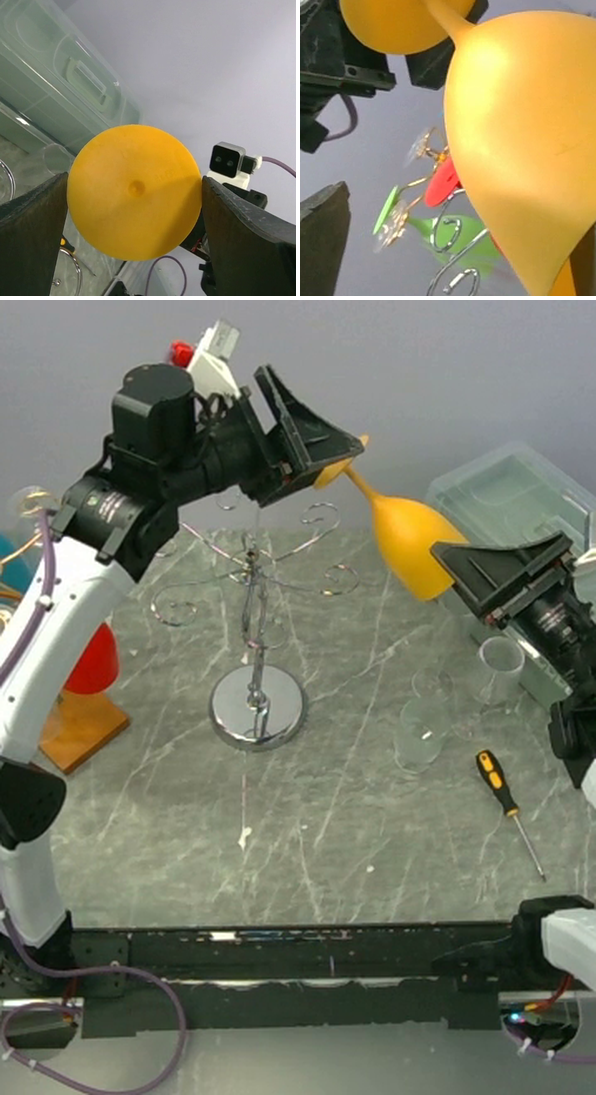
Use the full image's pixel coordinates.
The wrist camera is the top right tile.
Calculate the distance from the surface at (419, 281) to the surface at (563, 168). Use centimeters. Straight line: 81.4 cm.
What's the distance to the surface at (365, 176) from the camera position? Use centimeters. About 88.2 cm from the camera.
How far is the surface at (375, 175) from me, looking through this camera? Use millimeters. Roughly 885 mm.
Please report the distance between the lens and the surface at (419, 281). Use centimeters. The depth is 89.9 cm.
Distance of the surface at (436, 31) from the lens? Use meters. The camera is 0.261 m from the surface at (436, 31).
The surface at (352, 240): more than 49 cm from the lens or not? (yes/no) Yes.
